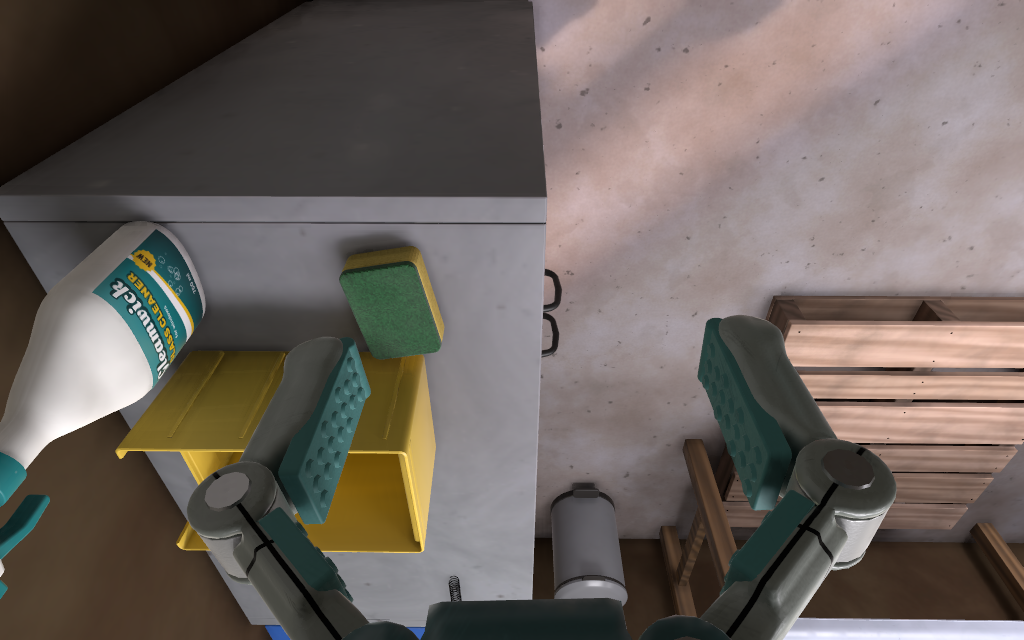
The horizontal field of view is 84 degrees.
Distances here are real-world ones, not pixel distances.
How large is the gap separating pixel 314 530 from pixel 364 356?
18.0cm

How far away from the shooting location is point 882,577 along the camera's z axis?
2240 millimetres

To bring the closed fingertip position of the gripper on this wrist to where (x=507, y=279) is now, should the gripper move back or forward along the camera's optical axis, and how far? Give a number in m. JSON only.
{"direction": "forward", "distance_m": 0.382}

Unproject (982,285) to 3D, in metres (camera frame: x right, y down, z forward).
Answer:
(1.292, -0.095, 1.575)

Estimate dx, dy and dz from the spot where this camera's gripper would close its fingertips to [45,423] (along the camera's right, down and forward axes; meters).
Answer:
(-0.294, 0.058, 0.237)

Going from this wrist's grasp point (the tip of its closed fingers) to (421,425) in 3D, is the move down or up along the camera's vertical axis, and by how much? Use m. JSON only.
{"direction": "down", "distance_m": 0.091}

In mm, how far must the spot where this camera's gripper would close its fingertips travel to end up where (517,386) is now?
466

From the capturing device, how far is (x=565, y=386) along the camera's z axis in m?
1.84

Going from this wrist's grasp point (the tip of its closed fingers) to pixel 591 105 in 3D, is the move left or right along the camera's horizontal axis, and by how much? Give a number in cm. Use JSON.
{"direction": "right", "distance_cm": 17.5}

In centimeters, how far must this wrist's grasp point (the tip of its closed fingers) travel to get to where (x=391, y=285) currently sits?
36.5

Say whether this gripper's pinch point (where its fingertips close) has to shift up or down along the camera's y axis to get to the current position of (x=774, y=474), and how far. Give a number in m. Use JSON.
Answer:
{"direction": "down", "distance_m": 0.017}

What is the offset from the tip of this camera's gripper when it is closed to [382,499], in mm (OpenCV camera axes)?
(-136, 177, 469)

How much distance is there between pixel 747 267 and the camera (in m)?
1.55

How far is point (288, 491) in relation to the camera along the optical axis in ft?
0.31

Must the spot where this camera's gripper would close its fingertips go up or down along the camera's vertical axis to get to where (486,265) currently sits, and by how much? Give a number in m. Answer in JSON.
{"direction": "up", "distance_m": 0.054}

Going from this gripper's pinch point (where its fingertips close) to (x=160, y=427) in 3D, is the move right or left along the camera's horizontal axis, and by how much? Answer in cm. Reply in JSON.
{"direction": "left", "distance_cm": 29.5}

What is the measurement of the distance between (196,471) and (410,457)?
0.825ft

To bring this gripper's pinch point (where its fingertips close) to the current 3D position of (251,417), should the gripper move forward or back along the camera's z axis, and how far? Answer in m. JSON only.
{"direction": "forward", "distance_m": 0.362}

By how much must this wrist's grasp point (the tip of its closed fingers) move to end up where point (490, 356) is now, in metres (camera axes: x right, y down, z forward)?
(-0.024, 0.029, 0.438)

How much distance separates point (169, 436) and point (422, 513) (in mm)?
223
